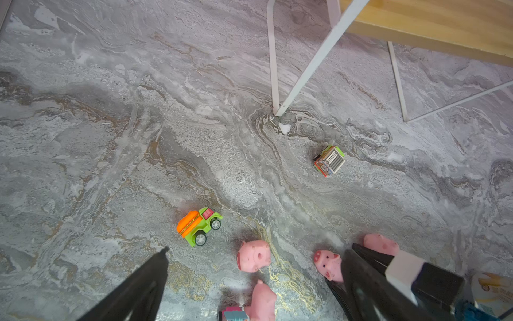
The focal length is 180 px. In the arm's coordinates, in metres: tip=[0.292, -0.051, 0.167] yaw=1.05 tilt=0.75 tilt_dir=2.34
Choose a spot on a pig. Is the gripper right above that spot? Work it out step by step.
Pig: at (326, 260)
Spot straight below the gripper: (225, 227)
Offset right in the picture ≈ 0.139 m
Offset up in the picture ≈ -0.041 m
Picture right, in the arm's axes = (cos(yaw), sin(yaw)) = (cos(1.05), sin(1.05)) = (0.498, 0.867)
Picture up, in the arm's axes = (-sin(yaw), cos(yaw)) = (-0.867, 0.498)
Move = offset right × picture right + offset up × picture up = 0.139 × (0.498, 0.867) + (-0.041) × (-0.867, 0.498) = (0.105, 0.100) m
New position = tip + move = (0.292, -0.051) + (0.105, 0.100) = (0.397, 0.049) m
Distance to move = √(0.105² + 0.100²) = 0.145 m
Lined up (within 0.02 m)? 0.145 ≥ 0.02, so no
